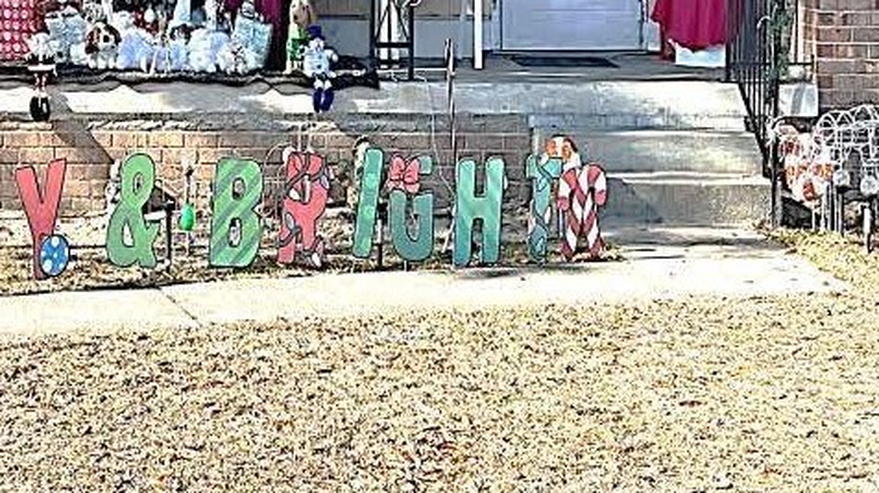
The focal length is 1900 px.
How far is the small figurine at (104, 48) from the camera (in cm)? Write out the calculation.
Endpoints: (102, 20), (102, 70)
Actual size ≈ 25.3 cm
Apparent size = 70 - 20 = 50 px
Distance = focal length · actual size / apparent size = 1900 · 25.3 / 50 = 961.4 cm
